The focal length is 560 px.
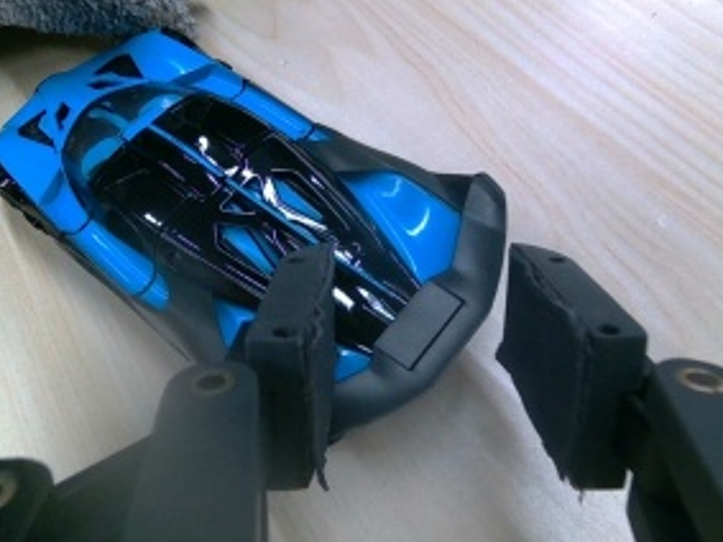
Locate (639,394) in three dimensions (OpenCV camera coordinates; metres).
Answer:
(0.036, 0.016, 0.071)

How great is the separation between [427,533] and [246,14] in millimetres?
182

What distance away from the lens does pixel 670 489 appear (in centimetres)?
6.3

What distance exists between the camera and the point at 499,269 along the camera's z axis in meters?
0.09

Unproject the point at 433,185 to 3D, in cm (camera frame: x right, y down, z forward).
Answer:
(1.3, -1.6, 10.0)

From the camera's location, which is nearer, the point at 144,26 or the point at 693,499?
the point at 693,499

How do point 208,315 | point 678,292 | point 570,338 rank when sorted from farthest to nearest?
point 678,292
point 208,315
point 570,338

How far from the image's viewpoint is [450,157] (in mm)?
163

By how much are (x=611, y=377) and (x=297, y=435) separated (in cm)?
4.1

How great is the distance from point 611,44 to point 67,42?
19.3 centimetres

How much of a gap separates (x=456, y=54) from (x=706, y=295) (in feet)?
0.35

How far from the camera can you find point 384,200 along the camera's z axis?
0.329 feet

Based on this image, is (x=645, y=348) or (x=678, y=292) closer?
(x=645, y=348)

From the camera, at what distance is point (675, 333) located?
131mm

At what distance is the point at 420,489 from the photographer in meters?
0.12

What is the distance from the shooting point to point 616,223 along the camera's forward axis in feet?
0.48

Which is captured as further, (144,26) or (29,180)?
(144,26)

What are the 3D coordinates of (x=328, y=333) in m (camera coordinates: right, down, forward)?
(-0.005, 0.009, 0.081)

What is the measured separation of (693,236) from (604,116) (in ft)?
0.15

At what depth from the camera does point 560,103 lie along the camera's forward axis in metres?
0.17

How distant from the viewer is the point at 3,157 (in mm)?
146

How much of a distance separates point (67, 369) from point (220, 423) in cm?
10.0

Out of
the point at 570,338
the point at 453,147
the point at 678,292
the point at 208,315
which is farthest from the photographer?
the point at 453,147
